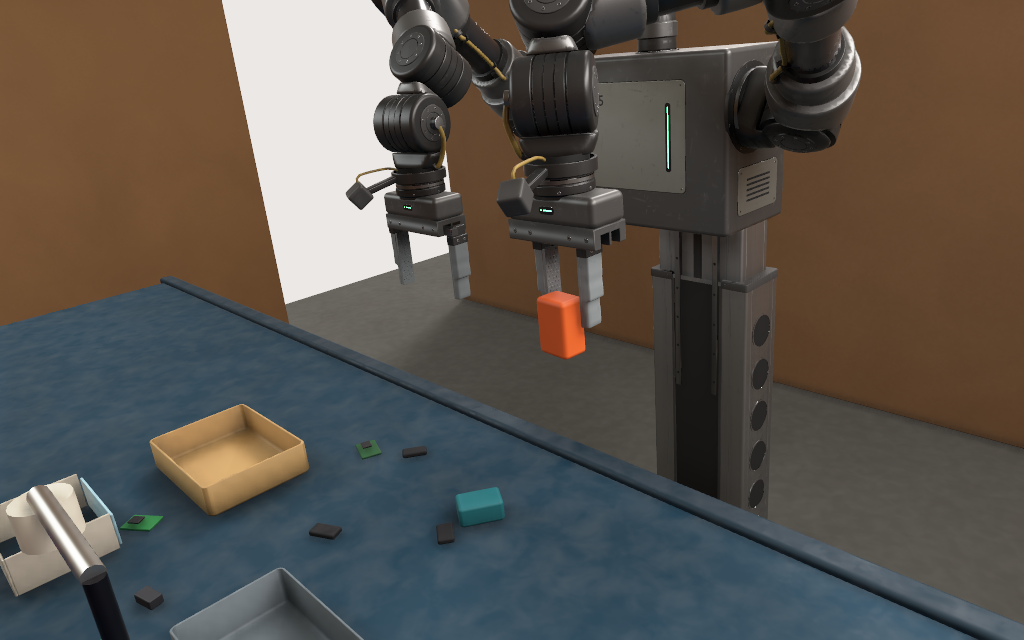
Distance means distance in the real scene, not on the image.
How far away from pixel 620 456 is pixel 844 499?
703 millimetres

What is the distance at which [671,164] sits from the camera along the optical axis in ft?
3.701

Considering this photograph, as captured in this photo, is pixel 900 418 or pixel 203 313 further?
pixel 900 418

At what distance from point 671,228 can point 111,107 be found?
2416 millimetres

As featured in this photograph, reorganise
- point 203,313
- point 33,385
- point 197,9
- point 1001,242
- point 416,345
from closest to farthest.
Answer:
1. point 33,385
2. point 203,313
3. point 1001,242
4. point 197,9
5. point 416,345

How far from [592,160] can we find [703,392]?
0.903 metres

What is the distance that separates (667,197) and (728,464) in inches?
24.05

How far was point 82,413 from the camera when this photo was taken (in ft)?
4.615

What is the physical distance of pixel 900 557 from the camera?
1.929 meters

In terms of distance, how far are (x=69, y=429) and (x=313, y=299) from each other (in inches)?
126.79

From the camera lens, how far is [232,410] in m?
1.253

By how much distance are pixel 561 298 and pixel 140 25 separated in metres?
2.696

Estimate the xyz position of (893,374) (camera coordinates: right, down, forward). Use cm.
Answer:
(133.4, 19.1, 257.3)

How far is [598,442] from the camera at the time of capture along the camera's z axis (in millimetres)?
2617

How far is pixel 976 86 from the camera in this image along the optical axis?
7.014 feet

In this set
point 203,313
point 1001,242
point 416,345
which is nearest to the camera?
point 203,313

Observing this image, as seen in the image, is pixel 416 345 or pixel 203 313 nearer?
pixel 203 313

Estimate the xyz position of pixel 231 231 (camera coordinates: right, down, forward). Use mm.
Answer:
(-1191, -376, 3123)

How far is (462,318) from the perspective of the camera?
396.0 centimetres

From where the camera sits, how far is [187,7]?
111.61 inches

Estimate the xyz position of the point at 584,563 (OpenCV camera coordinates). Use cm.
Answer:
(8.6, 29.0, 87.5)

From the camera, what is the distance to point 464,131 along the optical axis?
3818 millimetres
